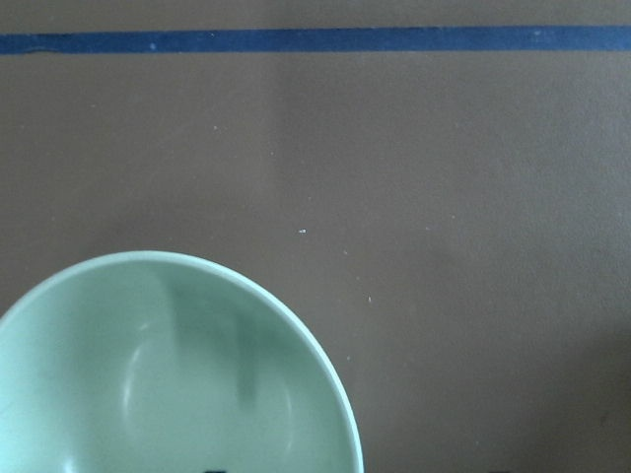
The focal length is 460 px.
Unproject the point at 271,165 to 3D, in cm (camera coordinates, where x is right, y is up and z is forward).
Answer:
(-1.9, 3.0, 19.5)

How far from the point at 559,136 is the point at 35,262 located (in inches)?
9.15

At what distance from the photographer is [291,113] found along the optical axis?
19.5 centimetres

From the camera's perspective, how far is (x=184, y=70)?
202mm

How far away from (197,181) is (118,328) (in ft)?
0.23

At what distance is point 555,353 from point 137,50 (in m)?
0.22

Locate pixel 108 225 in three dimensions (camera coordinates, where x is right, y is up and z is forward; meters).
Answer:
(-0.093, 0.004, 0.204)

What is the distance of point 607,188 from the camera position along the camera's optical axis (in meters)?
0.18

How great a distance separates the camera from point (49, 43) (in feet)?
0.69

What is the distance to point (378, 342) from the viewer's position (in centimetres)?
18.7

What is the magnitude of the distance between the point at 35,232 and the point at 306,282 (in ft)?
0.42

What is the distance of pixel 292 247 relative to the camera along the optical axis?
0.633ft

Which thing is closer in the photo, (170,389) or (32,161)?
(170,389)

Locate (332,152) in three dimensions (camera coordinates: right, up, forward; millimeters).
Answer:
(7, 35, 192)

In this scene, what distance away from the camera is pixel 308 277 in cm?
19.2

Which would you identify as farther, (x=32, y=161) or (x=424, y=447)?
(x=32, y=161)

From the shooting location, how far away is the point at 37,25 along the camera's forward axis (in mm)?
212

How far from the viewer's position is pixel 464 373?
182 millimetres

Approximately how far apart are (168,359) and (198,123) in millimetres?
102

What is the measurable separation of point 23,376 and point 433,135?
0.593 ft
